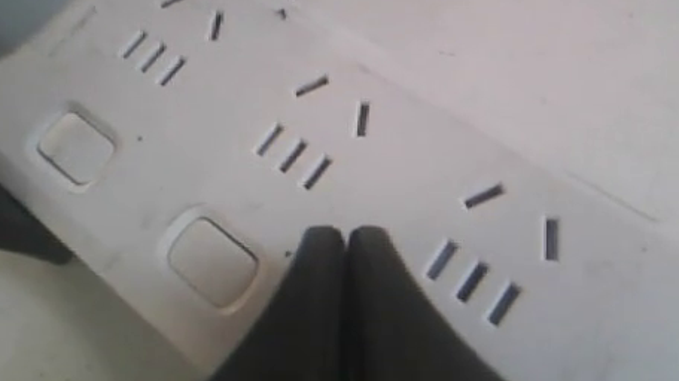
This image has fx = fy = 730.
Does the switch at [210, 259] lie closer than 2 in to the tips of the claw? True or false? true
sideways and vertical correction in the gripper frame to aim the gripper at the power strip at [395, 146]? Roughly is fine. It's 1 cm to the right and 2 cm up.
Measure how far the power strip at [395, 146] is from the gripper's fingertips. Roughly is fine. Distance is 3 cm.
